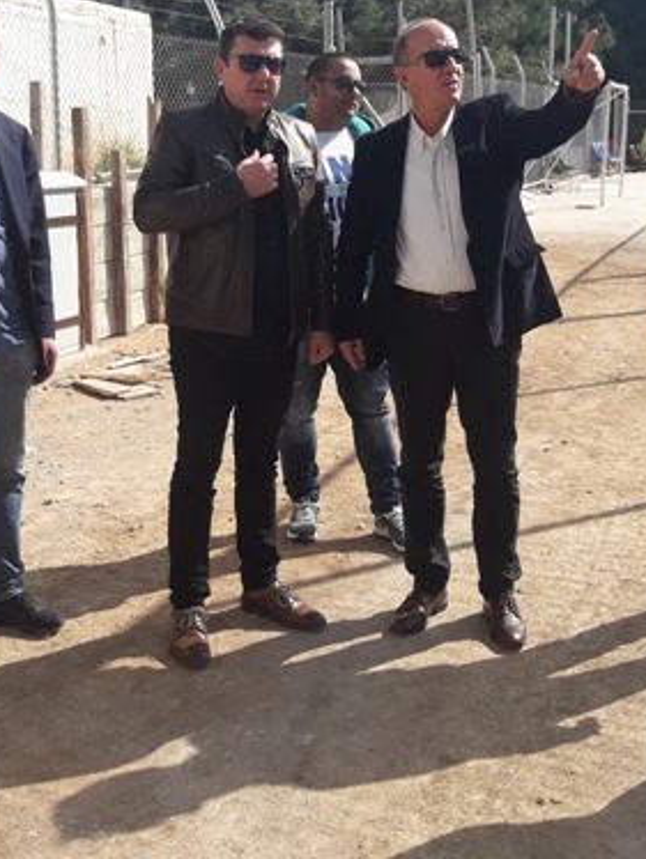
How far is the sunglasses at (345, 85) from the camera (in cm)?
399.1
